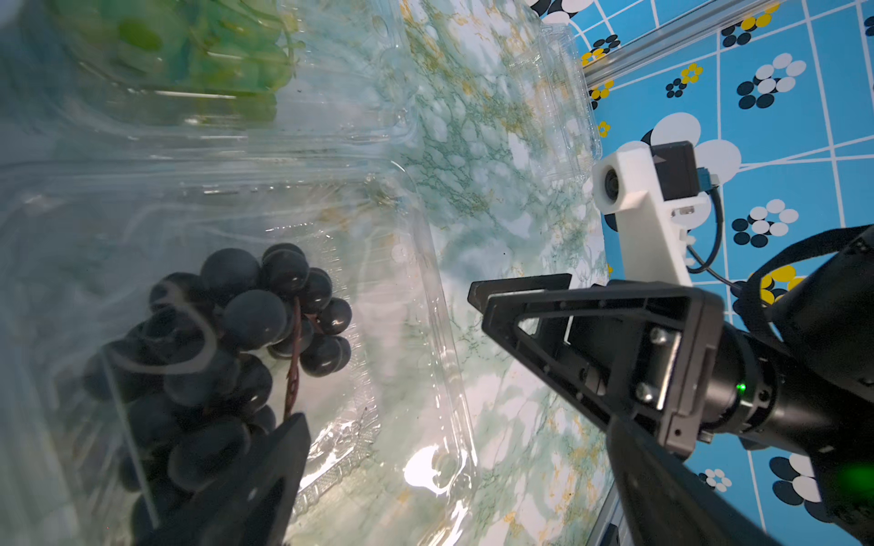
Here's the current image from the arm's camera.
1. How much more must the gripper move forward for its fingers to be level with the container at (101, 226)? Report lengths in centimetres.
4.8 centimetres.
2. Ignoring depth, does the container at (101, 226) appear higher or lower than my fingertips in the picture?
Higher.
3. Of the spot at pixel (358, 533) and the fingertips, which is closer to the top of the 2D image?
The fingertips.
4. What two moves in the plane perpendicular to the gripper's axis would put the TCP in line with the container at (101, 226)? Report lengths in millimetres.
135 millimetres to the left, 45 millimetres up.
